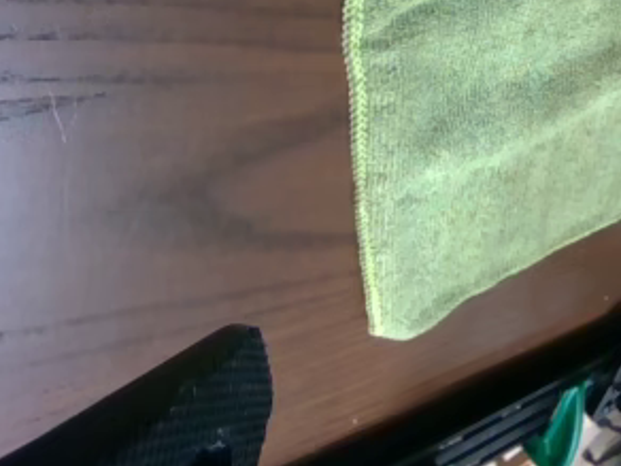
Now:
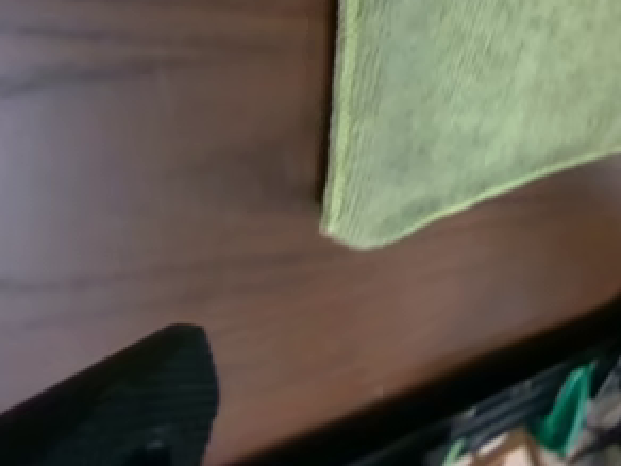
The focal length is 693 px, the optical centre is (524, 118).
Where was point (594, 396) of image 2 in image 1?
[592, 413]
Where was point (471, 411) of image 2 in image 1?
[457, 438]
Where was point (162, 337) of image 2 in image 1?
on the gripper
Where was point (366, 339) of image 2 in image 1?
[336, 369]
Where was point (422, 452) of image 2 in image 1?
out of view
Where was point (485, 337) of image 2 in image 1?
[471, 359]
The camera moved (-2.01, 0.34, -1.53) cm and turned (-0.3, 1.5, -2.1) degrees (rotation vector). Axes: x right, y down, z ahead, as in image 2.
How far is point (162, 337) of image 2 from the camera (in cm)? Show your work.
Same point in image 1: it moves with the camera, so can't triangulate
Depth ~ 8.6 cm
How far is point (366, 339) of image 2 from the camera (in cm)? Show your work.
Same point in image 1: (336, 369)
Lens distortion: small
Corrected for the turn = (336, 369) rotated by (0.3, -1.5, 2.1) degrees = (308, 359)
Shift in x = 308 - 366 = -58 px
Pixels from centre = 308 - 524 = -216 px
Depth = (focal length * move right - pixels from centre * move ahead) / shift = (693 * (-2.01) - (-216) * (-1.53)) / (-58) = (-1392.93 - 330.48) / (-58) = -1723.41 / (-58) = 29.7 cm
